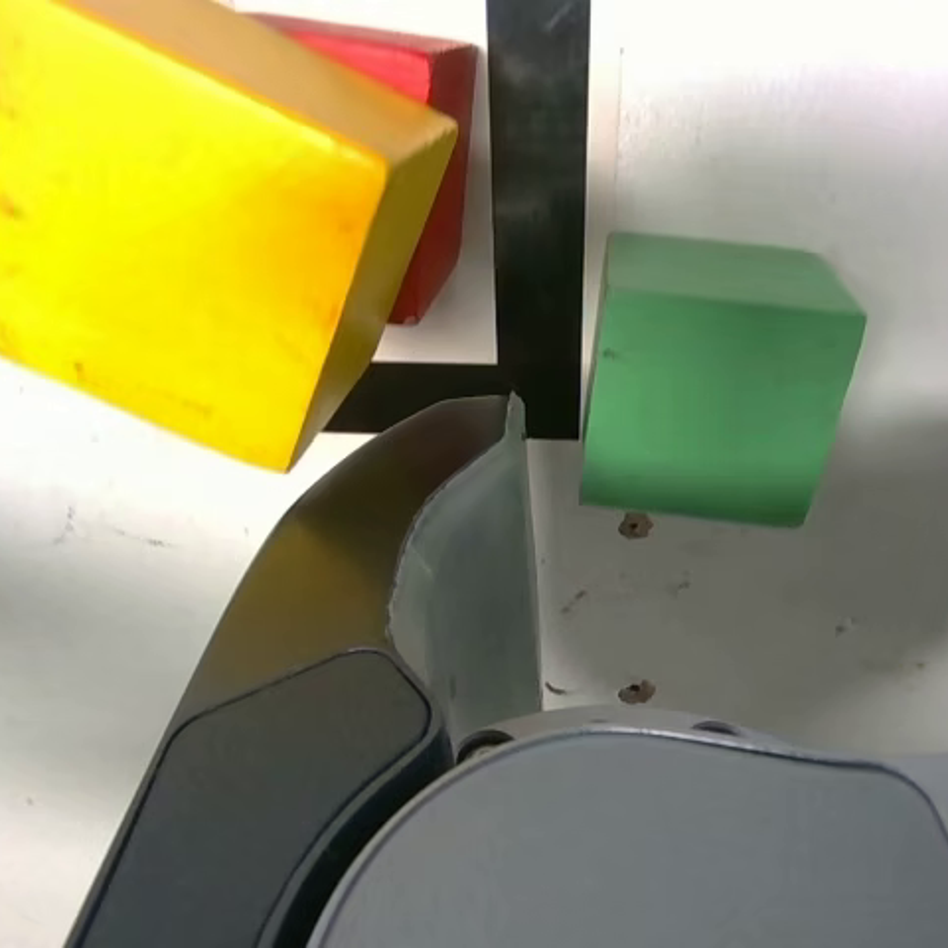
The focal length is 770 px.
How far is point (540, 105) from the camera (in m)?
0.141
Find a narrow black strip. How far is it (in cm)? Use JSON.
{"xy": [540, 38], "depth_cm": 13.6}
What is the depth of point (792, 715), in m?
0.210
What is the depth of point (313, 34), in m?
0.106
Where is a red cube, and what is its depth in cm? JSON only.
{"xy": [429, 70], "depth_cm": 10.5}
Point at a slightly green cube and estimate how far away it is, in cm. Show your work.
Location: (727, 344)
Opposite edges: (595, 365), (844, 395)
Span in the image = √((844 - 595)² + (395 - 365)²) = 251 px
Real span ≈ 3.9 cm
Depth = focal length × real span / span in the image = 770 × 3.9 / 251 = 12.0 cm
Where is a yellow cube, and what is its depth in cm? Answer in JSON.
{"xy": [200, 198], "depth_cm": 7.6}
